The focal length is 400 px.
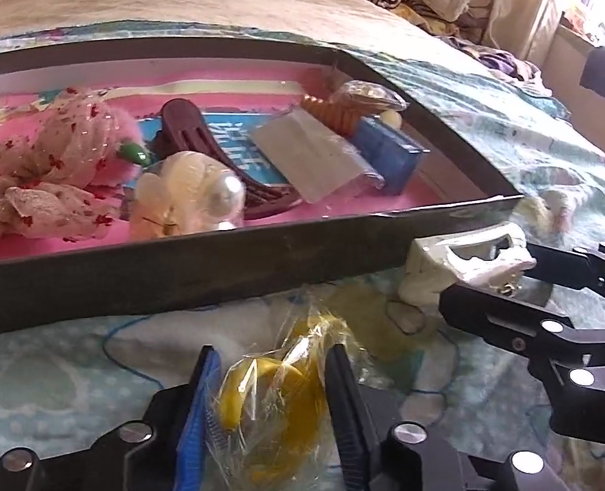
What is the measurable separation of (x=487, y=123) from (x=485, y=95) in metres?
0.190

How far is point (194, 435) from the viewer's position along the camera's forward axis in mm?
78

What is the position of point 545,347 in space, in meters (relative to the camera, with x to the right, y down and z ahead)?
(0.079, 0.032, 0.108)

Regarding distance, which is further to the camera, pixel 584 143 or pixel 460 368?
pixel 584 143

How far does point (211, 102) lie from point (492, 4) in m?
1.881

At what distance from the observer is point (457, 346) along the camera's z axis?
15.8 centimetres

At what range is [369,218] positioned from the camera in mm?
146

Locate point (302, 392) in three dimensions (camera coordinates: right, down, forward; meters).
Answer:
(0.001, 0.041, 0.105)

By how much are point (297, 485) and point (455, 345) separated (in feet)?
0.306

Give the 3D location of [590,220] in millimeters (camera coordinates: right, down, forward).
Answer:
(256, -25, 284)

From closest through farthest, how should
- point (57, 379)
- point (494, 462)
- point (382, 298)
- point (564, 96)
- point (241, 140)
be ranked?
point (494, 462) → point (57, 379) → point (382, 298) → point (241, 140) → point (564, 96)

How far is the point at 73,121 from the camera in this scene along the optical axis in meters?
0.143

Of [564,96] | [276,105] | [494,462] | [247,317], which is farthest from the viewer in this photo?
[564,96]

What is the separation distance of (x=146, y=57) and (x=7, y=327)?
0.241m

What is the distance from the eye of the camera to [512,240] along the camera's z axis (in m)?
0.174

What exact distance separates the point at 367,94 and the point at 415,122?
52mm

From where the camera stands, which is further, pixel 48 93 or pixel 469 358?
pixel 48 93

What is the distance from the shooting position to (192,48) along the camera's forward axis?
281mm

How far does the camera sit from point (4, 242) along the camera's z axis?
0.431 feet

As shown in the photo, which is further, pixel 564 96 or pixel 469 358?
pixel 564 96

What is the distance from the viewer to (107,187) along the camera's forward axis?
0.579ft

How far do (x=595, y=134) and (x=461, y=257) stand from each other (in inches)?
70.20

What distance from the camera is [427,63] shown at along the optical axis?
519 millimetres
